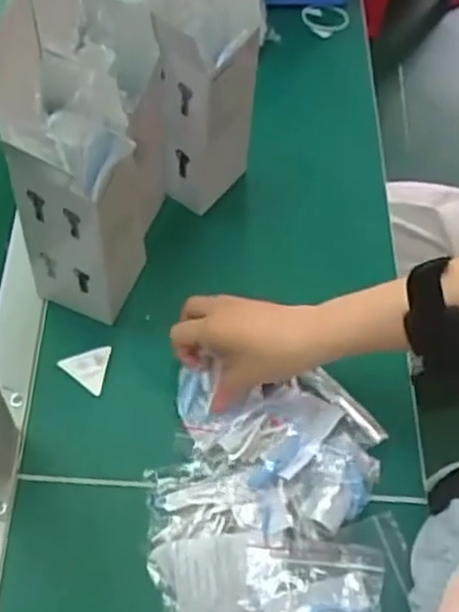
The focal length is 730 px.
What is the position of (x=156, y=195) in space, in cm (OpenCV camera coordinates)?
(-6.5, -9.8, 65.1)

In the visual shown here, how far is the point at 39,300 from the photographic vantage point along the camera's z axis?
0.603 meters

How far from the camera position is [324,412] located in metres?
0.548

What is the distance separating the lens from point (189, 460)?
0.532 metres

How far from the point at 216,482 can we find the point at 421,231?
856 millimetres

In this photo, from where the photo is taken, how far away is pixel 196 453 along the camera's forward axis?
1.745 feet

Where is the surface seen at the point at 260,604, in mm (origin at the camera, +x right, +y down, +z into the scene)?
(20, 194, 476)

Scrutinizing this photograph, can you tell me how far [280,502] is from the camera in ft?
1.668

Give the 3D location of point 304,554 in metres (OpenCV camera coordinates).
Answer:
(0.049, 0.165, 0.489)

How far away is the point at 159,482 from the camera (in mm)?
523

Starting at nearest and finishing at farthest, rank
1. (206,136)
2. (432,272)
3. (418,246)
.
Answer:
(432,272) < (206,136) < (418,246)

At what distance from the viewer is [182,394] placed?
0.555m

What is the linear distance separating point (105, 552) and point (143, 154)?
32.2 centimetres

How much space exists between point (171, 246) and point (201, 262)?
0.039 m

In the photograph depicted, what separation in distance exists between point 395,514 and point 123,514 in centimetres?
19.7

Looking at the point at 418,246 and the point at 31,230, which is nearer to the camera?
the point at 31,230

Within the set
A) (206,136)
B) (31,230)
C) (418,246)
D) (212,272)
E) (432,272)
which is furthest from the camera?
(418,246)

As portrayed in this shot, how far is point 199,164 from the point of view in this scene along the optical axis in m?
0.622

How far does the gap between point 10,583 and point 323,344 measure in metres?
0.273

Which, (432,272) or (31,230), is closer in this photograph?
(432,272)

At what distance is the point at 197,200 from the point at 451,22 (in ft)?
5.291

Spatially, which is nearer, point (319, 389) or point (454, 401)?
point (454, 401)

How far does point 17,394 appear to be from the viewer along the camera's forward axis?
1.820 ft
